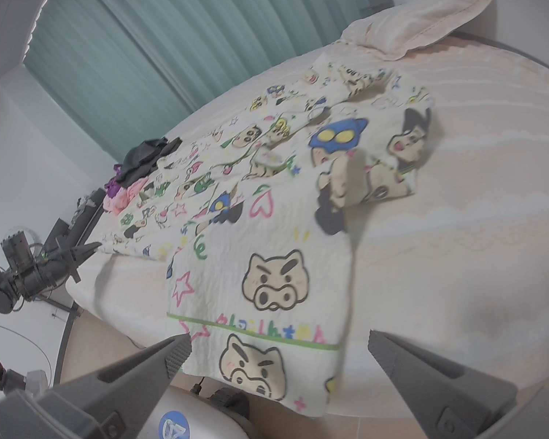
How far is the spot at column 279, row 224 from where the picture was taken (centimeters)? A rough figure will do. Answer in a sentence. From the viewpoint of this photo, the spot at column 279, row 224 is 12 centimeters away.
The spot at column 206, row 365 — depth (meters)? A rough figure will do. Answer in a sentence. In this image, the depth of the spot at column 206, row 365 is roughly 0.11 meters.
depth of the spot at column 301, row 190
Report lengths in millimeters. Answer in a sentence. Seen from the camera, the spot at column 301, row 190 lies at a depth of 125 millimeters.
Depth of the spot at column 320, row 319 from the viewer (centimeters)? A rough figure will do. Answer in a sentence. Seen from the camera, the spot at column 320, row 319 lies at a depth of 9 centimeters.
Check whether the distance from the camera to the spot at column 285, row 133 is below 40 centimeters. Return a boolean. true
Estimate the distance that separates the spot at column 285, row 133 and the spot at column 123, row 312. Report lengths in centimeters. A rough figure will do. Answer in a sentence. The straight-line distance between the spot at column 285, row 133 and the spot at column 123, row 312 is 33 centimeters.
